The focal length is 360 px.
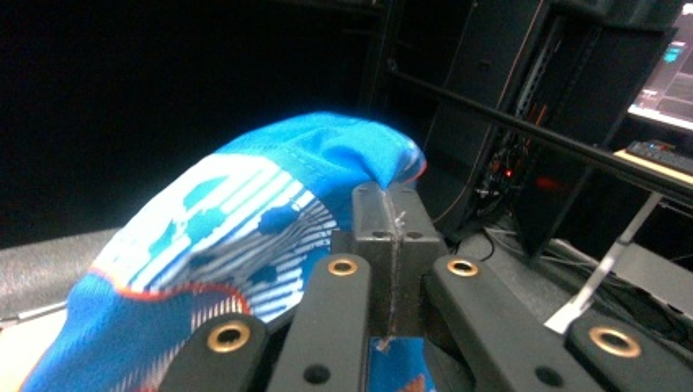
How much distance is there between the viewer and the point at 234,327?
0.203 ft

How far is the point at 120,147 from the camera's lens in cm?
108.5

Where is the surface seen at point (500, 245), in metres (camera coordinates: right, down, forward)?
(0.840, 0.263, 1.904)

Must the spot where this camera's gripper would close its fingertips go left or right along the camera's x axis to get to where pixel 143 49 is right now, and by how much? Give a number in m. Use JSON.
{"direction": "left", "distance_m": 0.557}

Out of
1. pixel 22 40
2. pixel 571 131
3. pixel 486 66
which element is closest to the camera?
pixel 22 40

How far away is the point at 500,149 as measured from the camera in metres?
1.898

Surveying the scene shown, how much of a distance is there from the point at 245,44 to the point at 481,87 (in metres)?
0.861

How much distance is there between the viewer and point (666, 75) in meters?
1.158

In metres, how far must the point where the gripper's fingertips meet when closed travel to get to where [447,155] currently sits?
1.430

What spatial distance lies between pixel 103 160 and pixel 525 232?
1815 mm

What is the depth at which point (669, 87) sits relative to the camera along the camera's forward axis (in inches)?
45.67

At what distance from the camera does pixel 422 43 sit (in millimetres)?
1377

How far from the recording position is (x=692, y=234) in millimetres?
1265

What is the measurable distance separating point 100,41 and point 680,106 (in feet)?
5.717

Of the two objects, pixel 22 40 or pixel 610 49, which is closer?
pixel 22 40

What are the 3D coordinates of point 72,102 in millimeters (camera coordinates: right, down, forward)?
(-730, -255, 943)

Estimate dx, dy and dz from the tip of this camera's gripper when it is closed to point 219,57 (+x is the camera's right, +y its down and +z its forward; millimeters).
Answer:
(-390, -432, 963)

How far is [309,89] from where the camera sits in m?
1.312

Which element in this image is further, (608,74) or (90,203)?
(608,74)

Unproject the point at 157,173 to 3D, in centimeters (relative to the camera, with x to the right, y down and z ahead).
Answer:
(-63.7, -7.8, 120.1)

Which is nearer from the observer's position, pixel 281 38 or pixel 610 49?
pixel 281 38

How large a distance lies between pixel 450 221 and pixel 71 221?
4.752 ft

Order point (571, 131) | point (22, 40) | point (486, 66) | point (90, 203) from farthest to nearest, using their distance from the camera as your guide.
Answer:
1. point (571, 131)
2. point (486, 66)
3. point (90, 203)
4. point (22, 40)

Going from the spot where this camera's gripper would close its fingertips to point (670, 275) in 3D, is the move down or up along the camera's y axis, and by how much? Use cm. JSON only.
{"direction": "down", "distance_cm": 28.0}

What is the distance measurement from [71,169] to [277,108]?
26.10 inches

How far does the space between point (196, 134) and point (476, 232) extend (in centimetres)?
151.7

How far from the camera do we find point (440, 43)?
134.9 cm
